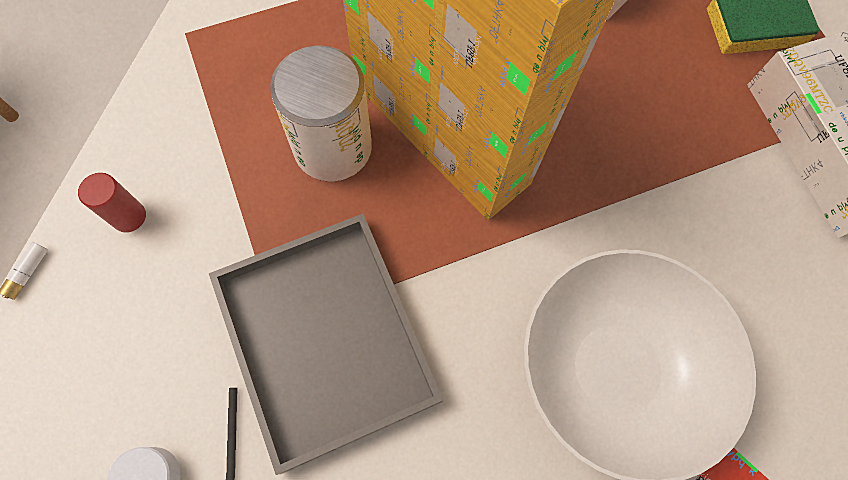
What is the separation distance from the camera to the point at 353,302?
53.5cm

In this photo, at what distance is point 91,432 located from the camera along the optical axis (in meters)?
0.500

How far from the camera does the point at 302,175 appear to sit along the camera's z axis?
57.6 cm

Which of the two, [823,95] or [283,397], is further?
[823,95]

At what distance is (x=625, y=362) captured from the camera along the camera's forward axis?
0.525m

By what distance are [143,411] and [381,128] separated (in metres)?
0.325

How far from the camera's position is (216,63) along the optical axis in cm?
61.4

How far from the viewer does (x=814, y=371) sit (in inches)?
20.90

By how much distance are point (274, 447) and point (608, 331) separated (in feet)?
0.960

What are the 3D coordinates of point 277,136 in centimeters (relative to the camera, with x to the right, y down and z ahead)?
(-14.0, -9.9, 58.9)

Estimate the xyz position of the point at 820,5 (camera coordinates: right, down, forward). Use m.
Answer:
(0.424, -0.251, 0.659)

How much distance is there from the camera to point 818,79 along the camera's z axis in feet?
1.833

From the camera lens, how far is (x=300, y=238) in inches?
21.02

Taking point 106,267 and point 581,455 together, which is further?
point 106,267

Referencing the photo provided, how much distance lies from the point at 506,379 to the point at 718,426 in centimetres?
16.6

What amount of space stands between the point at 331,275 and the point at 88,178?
21.4 centimetres

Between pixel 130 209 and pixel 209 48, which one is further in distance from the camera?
pixel 209 48
